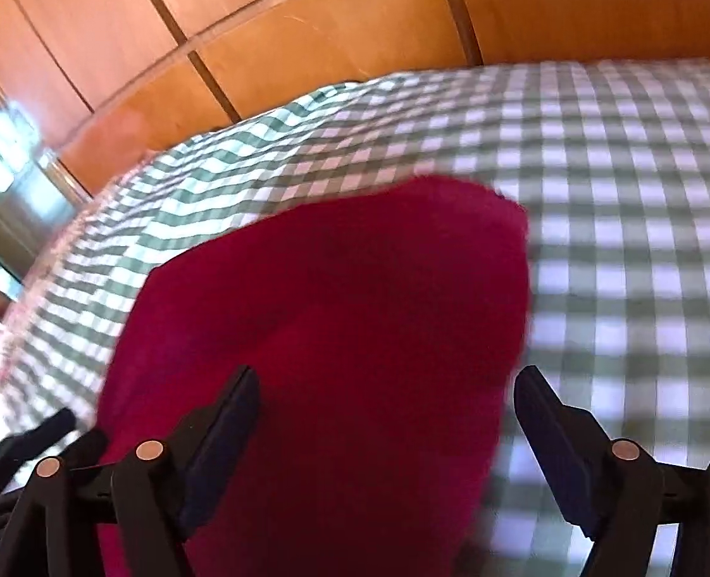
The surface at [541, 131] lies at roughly 20 centimeters from the camera.
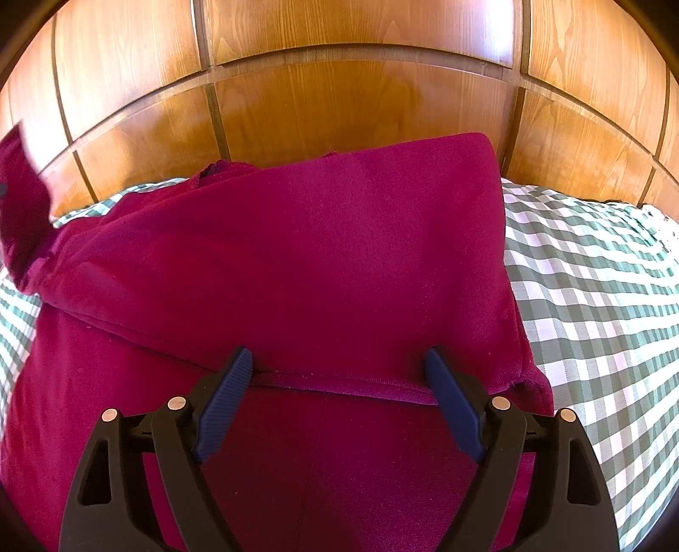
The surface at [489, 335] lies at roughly 11 centimeters from the camera.
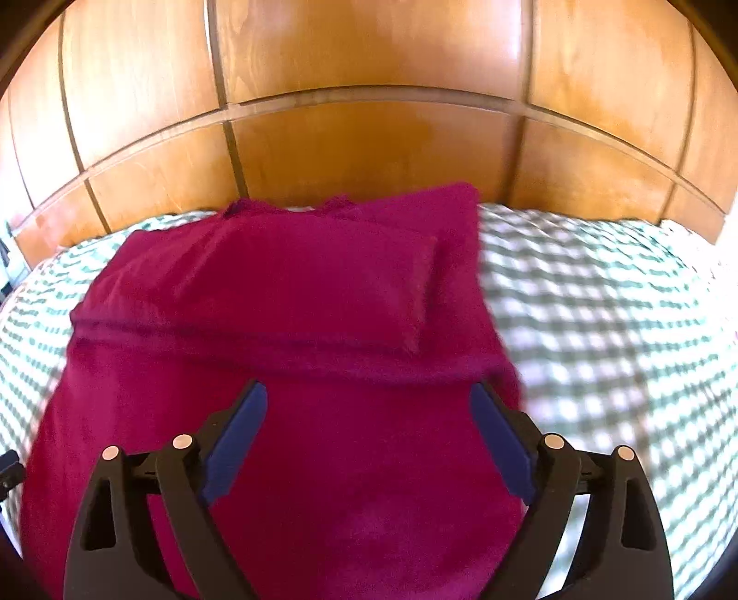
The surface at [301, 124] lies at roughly 31 centimeters from the camera.
